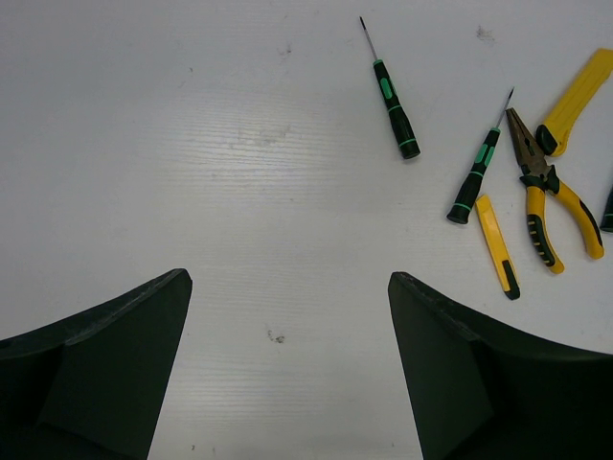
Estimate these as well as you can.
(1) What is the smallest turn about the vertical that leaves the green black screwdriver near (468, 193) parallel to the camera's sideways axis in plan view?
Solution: approximately 62 deg
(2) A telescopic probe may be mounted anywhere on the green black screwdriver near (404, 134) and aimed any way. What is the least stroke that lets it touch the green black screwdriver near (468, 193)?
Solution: approximately 5 cm
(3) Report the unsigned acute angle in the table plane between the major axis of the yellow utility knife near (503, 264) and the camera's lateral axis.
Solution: approximately 71 deg
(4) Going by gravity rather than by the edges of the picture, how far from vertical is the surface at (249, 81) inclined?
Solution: approximately 90 deg
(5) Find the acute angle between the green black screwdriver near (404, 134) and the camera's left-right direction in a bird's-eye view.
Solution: approximately 71 deg
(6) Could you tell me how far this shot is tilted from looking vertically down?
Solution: approximately 4 deg
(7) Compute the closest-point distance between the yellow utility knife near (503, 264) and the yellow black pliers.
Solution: approximately 2 cm
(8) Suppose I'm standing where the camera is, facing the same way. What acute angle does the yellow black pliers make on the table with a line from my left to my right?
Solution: approximately 70 deg
